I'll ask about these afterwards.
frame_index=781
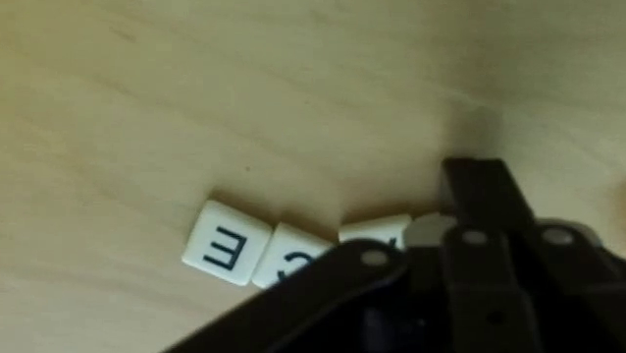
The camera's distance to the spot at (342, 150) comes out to 17.2 cm.
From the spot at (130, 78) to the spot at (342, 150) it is 5.3 cm.
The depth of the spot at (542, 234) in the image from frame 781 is 12.9 cm.
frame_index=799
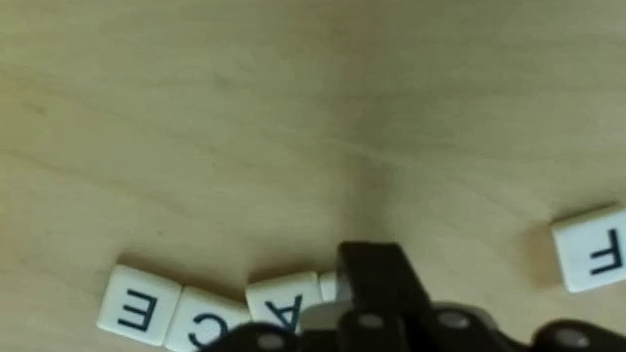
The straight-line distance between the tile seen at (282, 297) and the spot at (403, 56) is 6.6 cm.
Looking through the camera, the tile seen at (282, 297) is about 18.1 cm away.
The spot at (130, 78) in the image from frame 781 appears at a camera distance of 16.8 cm.
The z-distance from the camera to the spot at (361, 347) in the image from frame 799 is 12.0 cm.
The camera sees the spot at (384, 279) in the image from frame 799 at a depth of 14.9 cm.
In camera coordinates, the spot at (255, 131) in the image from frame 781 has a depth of 17.2 cm.
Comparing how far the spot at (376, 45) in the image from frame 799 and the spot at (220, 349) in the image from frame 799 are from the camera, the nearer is the spot at (220, 349) in the image from frame 799.
